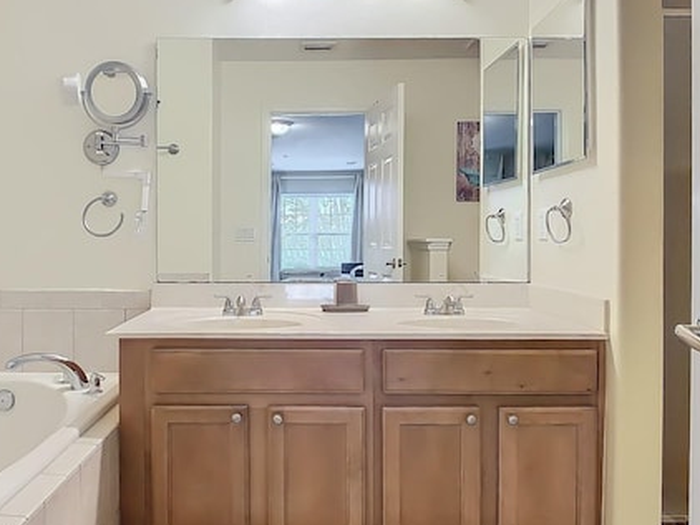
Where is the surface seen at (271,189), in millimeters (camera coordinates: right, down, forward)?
(-308, -284, 2565)

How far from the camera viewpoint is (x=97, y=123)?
2.52m

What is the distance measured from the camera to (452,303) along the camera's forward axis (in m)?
2.53

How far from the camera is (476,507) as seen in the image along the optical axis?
6.81ft

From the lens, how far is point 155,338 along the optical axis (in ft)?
6.64

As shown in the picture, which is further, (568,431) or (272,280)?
(272,280)

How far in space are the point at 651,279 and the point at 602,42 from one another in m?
0.74

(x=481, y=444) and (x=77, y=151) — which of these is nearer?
(x=481, y=444)

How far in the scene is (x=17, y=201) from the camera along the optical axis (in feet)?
8.25

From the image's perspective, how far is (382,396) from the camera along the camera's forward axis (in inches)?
81.2

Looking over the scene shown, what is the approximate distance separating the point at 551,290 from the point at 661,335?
48 centimetres

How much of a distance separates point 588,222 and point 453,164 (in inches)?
24.9

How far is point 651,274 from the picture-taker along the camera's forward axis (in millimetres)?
2020

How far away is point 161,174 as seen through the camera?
256 cm

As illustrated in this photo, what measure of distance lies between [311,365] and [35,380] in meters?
1.07

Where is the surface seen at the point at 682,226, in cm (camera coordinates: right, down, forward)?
(124, -14, 258)

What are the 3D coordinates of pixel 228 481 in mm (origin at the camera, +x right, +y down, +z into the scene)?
(-374, 667, 2029)

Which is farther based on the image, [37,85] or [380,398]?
[37,85]

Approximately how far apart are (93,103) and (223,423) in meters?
1.35

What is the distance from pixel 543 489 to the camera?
210 cm

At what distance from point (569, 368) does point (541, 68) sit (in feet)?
3.66
